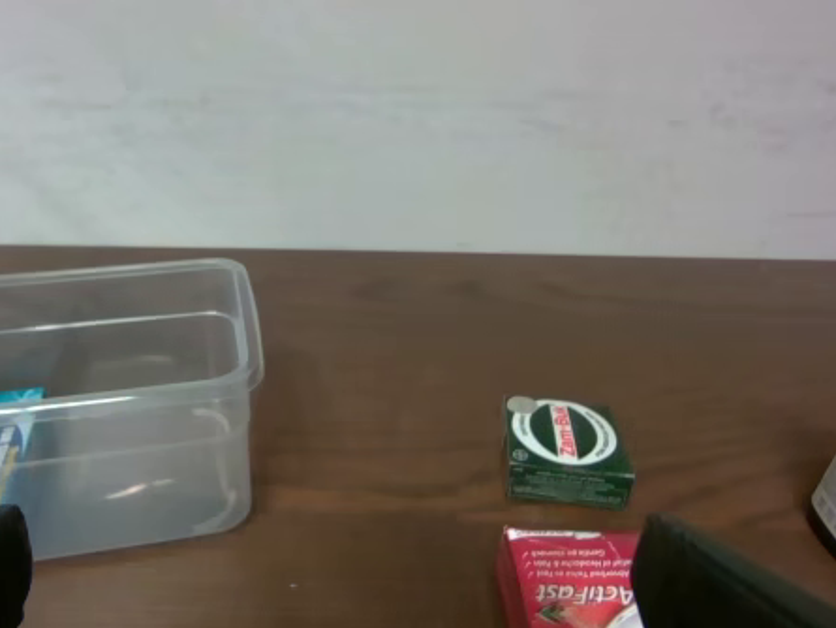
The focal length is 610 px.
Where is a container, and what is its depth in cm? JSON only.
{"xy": [130, 337], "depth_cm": 31.1}
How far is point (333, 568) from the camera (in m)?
0.291
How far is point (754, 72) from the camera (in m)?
0.509
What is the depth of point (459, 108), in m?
0.533
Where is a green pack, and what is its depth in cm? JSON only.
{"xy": [568, 459], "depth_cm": 31.6}
